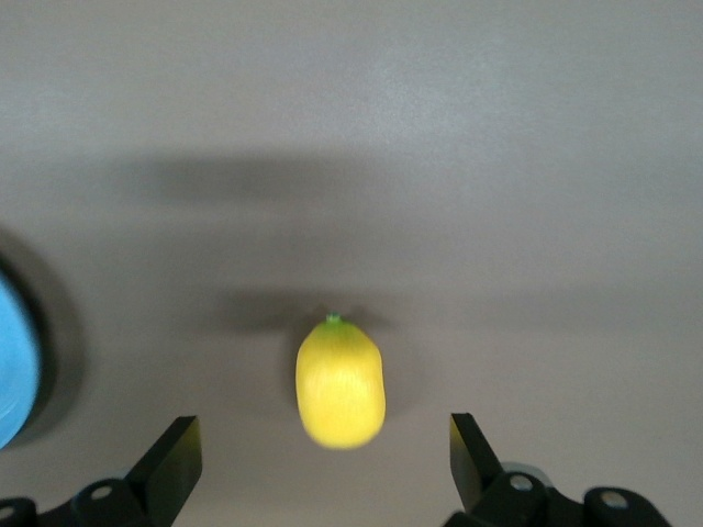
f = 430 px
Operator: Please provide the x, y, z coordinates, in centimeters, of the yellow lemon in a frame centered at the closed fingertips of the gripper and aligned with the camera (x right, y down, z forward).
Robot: 0.1, 0.4, 9.8
